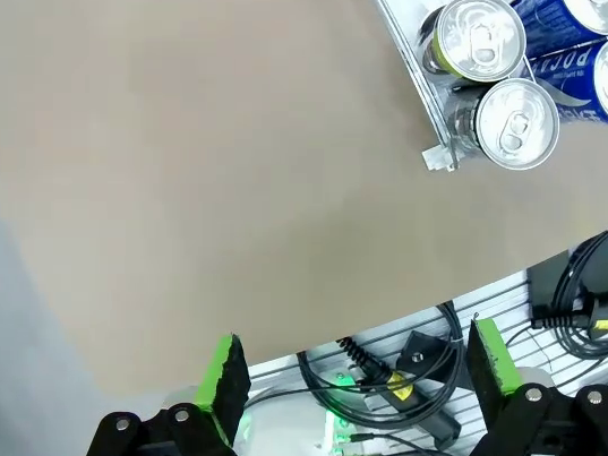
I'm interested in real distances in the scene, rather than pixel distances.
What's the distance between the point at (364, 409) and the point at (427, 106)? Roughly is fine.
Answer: 443mm
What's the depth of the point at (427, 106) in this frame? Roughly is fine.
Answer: 321mm
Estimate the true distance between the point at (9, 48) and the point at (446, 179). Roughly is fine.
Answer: 512mm
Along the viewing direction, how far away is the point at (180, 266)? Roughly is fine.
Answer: 405mm
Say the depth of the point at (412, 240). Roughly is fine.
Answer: 359mm
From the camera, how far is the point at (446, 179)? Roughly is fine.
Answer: 339mm
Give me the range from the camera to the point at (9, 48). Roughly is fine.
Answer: 369mm
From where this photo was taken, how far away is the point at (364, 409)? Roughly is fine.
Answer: 564mm
